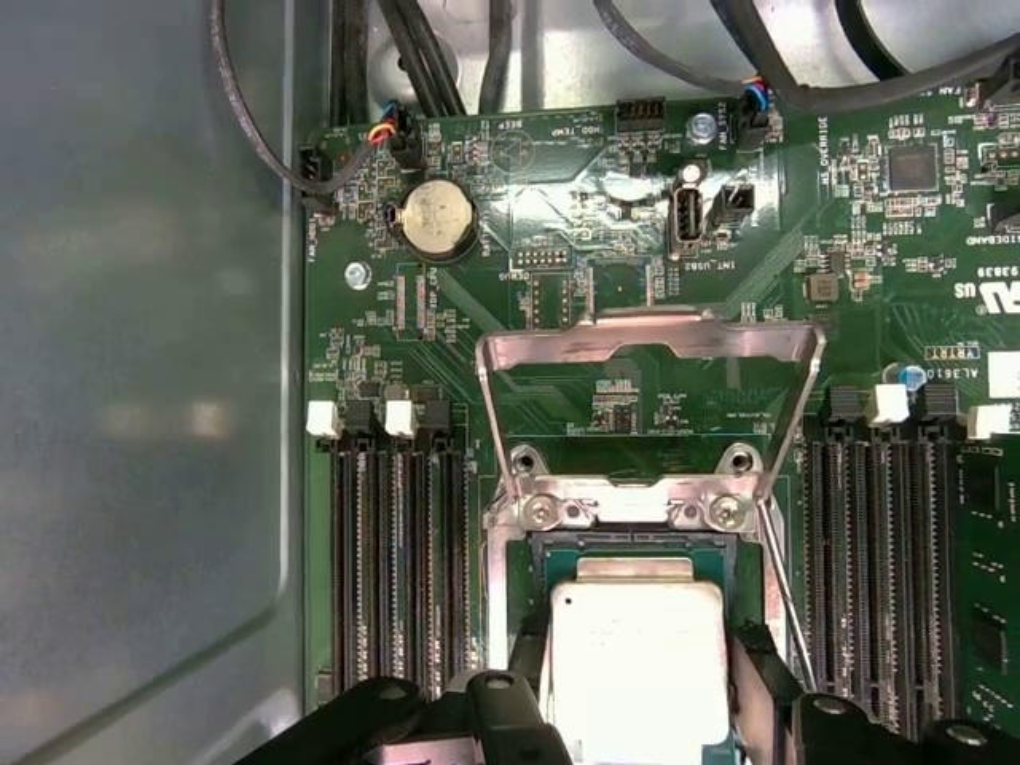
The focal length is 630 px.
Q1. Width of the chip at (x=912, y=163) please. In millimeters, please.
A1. 12

